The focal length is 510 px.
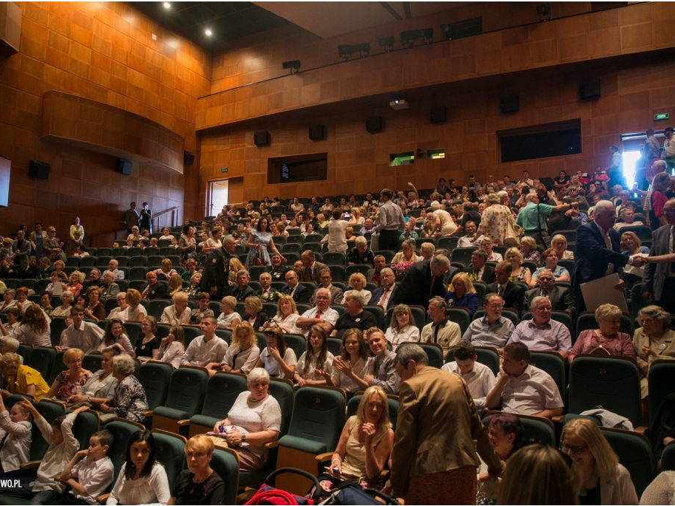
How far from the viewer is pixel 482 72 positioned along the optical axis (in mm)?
11615

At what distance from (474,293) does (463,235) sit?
2.83 meters

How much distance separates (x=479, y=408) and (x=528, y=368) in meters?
0.39

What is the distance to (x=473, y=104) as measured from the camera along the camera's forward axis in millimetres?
12735

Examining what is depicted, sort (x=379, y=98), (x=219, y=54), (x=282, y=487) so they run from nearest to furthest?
1. (x=282, y=487)
2. (x=379, y=98)
3. (x=219, y=54)

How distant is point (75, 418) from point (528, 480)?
3.40 meters

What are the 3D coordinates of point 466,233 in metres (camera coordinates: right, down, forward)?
(1.80, -0.28, 7.10)

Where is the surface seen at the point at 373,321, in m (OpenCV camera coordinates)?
(0.32, 0.62, 4.54)

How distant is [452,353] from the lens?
3.64 metres

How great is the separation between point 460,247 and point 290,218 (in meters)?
6.60

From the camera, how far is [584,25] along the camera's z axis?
10.8 m

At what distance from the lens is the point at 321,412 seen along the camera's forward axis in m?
3.35

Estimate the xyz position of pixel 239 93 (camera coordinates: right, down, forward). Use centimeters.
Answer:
(-301, -493, 1551)

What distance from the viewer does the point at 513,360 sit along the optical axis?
305cm

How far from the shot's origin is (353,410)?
3.26 m

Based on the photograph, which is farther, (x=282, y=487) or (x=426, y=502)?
(x=282, y=487)

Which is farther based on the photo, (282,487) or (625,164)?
(625,164)

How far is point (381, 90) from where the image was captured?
42.0ft

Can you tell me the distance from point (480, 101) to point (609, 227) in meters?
9.25

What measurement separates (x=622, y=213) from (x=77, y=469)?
22.3ft

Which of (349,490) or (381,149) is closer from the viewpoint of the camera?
(349,490)

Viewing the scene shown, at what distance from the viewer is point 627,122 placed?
35.4 feet

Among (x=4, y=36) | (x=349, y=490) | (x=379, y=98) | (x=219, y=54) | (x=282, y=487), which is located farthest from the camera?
(x=219, y=54)
